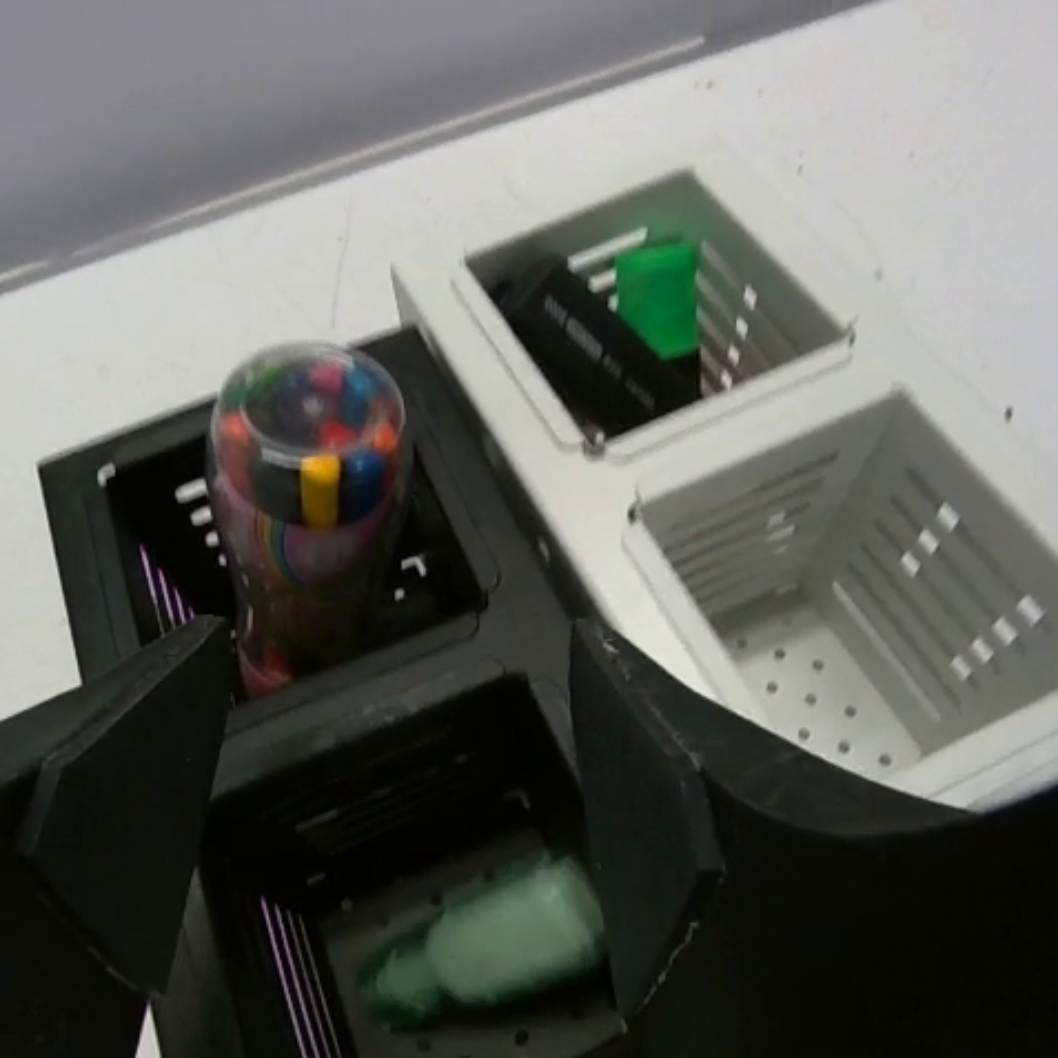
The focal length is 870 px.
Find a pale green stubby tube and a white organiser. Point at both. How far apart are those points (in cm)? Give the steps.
Pale green stubby tube: pixel (515, 941), depth ≈ 20.7 cm
White organiser: pixel (830, 542), depth ≈ 26.6 cm
Gap across the image ≈ 14.0 cm
Depth gap = 26.6 − 20.7 = 5.9 cm
Distance = √(gap across the image² + depth gap²) = √(14.0² + 5.9²) = 15.2 cm
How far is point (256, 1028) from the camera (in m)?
0.169
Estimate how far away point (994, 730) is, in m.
0.168
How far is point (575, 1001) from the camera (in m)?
0.243
